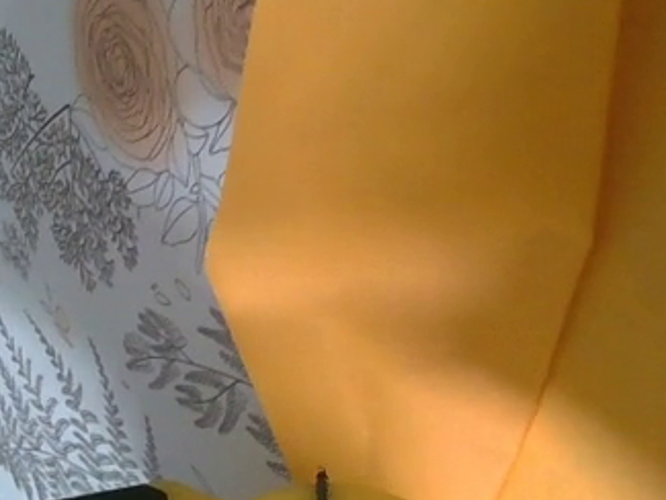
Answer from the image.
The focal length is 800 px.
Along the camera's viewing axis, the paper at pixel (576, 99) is 8.6 cm out.
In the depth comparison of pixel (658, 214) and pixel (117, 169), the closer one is pixel (658, 214).
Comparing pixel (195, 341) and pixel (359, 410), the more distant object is pixel (195, 341).
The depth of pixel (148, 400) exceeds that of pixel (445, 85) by 10.1 cm.
